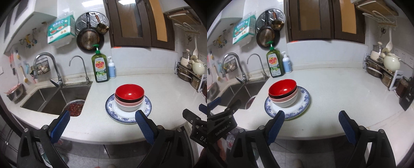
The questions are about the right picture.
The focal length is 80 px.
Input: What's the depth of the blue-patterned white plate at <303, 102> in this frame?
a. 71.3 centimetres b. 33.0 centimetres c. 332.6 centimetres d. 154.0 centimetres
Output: b
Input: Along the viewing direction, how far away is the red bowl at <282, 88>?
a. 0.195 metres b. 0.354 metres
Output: b
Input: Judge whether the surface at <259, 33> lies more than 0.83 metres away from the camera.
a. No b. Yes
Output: a
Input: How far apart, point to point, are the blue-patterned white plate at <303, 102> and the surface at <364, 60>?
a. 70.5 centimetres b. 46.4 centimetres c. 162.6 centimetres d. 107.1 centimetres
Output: a
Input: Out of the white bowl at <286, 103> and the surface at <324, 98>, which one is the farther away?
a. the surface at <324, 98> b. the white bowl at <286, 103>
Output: a
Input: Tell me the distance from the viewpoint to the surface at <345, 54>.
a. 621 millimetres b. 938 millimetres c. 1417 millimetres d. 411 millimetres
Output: a
